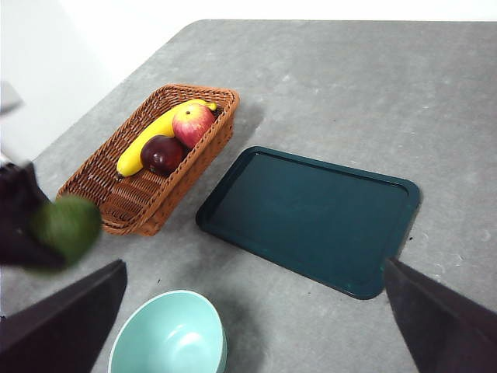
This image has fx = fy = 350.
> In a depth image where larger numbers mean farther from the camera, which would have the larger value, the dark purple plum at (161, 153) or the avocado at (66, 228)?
The dark purple plum.
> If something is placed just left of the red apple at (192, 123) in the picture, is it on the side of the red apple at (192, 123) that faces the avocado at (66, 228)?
Yes.
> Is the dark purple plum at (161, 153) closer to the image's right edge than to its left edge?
No.
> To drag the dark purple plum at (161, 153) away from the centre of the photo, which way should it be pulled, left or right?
Left.
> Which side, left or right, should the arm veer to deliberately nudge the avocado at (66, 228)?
Left.
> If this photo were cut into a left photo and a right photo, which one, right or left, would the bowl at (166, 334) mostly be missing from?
Right.
